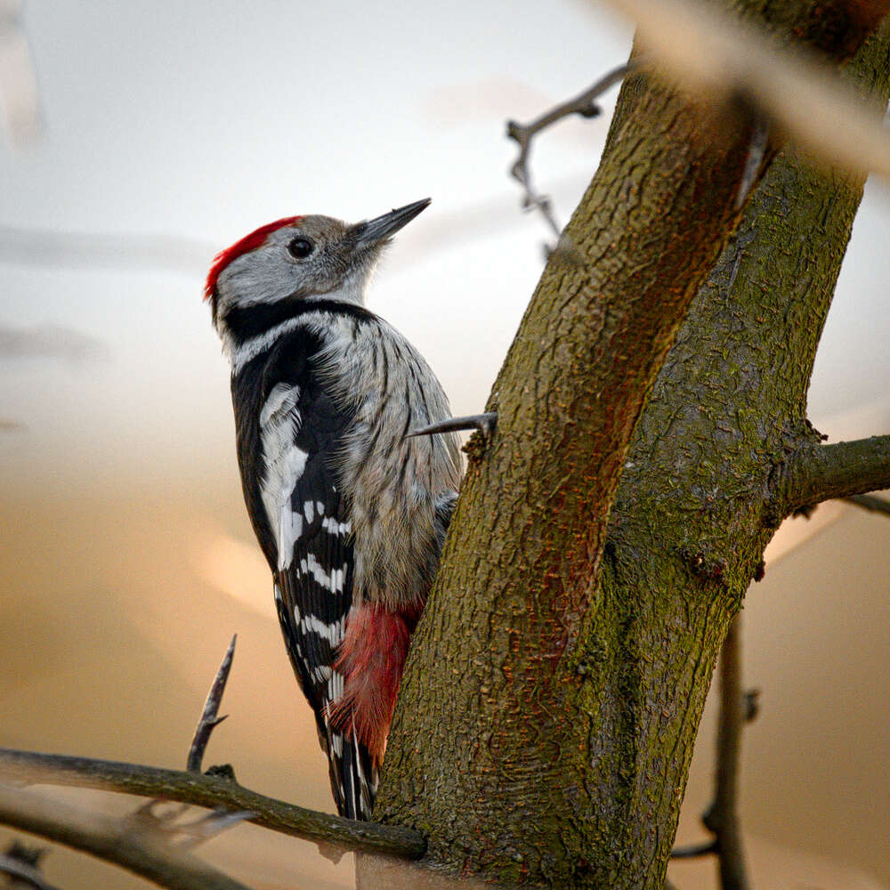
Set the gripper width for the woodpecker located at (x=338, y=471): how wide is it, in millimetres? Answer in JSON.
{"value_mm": 65}

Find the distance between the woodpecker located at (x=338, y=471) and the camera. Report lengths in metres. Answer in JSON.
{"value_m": 0.458}

